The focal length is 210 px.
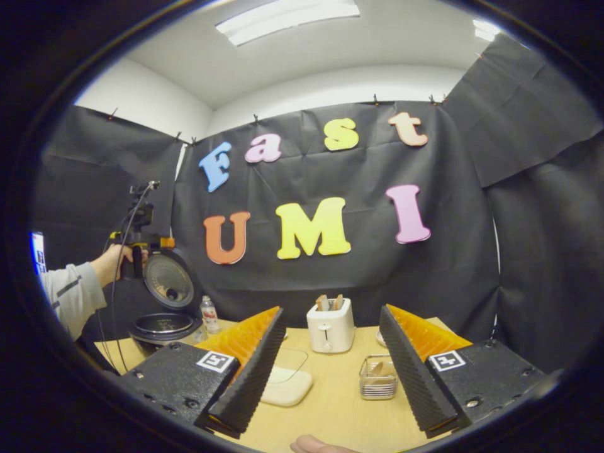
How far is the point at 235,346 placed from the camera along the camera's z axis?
0.092m

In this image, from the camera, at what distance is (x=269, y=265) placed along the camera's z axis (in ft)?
3.227

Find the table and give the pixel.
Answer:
(335, 414)

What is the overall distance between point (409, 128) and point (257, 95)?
6.272 ft

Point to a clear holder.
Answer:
(378, 377)

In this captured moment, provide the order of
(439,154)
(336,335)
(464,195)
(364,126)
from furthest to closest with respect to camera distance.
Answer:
1. (364,126)
2. (439,154)
3. (464,195)
4. (336,335)

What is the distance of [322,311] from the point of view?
1.976ft

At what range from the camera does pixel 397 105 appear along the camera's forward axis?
39.58 inches

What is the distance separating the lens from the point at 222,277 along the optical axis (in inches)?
40.15

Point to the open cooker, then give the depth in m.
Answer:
(168, 312), 0.509 m

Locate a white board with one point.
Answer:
(286, 385)

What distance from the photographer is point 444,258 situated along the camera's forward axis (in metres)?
0.767

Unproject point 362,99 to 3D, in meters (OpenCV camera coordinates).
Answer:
(0.376, -0.993, 1.088)

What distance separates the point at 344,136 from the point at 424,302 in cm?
108.3

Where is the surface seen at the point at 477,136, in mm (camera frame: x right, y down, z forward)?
(920, -577, 672)

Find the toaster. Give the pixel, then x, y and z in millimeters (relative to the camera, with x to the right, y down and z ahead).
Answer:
(331, 326), at (79, 333, 527)

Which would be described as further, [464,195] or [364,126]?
[364,126]

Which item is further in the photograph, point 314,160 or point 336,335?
point 314,160

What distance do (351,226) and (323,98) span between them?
5.014 ft

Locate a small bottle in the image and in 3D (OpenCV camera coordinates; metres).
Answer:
(210, 315), at (-0.397, 0.412, 0.712)

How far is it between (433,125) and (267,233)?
3.986 ft

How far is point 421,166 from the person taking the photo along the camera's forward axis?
87.4cm

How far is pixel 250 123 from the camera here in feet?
4.087
